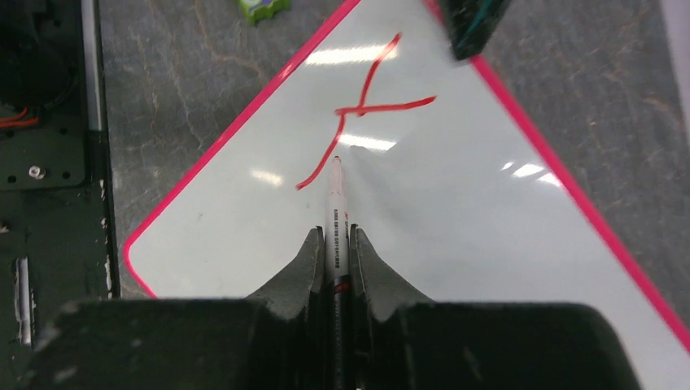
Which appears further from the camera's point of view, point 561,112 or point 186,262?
point 561,112

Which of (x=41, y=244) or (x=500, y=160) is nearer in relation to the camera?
(x=500, y=160)

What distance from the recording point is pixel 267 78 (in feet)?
1.183

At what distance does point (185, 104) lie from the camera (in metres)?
0.341

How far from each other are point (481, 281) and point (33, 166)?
1.190 feet

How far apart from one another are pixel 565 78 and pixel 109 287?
21.88 inches

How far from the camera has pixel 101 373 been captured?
0.029 metres

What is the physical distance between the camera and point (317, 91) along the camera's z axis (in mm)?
193

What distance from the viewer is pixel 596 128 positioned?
1.448ft

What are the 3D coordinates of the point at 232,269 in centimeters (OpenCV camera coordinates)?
(-7.7, 5.1, 24.5)

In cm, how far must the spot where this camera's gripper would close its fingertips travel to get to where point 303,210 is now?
7.1

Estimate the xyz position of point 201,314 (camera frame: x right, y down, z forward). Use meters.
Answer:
(-0.013, 0.011, 0.032)

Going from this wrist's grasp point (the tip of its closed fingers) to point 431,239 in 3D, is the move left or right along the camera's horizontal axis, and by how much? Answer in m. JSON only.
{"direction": "right", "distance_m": 0.051}

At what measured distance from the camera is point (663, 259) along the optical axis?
44.3 cm

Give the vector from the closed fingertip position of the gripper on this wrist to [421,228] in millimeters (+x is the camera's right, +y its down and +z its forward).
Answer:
(45, 1, 47)

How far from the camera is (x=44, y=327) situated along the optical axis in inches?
11.66

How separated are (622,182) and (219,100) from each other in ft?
1.612

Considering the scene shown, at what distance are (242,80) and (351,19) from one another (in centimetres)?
21.0

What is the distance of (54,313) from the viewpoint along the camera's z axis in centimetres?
29.9

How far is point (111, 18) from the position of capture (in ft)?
1.099

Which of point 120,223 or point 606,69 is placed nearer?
point 120,223

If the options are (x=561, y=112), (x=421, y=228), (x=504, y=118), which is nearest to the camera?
(x=504, y=118)

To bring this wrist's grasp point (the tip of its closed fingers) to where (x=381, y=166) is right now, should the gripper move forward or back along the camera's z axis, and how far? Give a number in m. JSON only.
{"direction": "forward", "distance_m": 0.043}

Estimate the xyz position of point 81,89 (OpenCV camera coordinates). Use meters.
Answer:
(-0.238, -0.097, 0.317)

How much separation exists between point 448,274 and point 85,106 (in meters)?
0.342

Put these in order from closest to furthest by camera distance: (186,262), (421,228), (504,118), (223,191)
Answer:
(504,118) < (421,228) < (223,191) < (186,262)

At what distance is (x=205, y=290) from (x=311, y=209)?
0.110 meters
